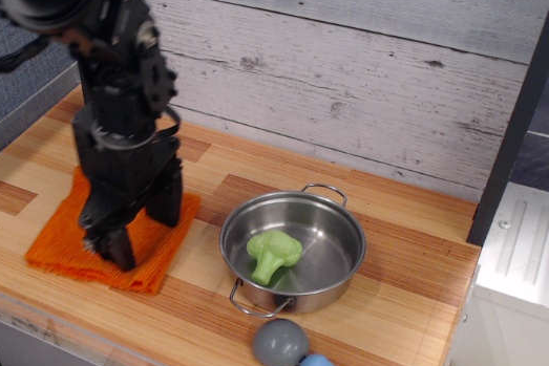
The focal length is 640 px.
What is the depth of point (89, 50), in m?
0.330
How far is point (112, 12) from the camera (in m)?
0.316
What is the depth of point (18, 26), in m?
0.315
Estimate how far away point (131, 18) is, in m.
0.329
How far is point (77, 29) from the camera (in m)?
0.296
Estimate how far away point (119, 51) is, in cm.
32.6
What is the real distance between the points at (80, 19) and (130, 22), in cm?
4.2
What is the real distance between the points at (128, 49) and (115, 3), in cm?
2.6
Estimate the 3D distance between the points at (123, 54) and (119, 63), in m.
0.012
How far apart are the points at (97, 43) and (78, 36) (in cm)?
1.0
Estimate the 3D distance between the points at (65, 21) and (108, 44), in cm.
4.0
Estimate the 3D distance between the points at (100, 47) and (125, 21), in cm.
2.0
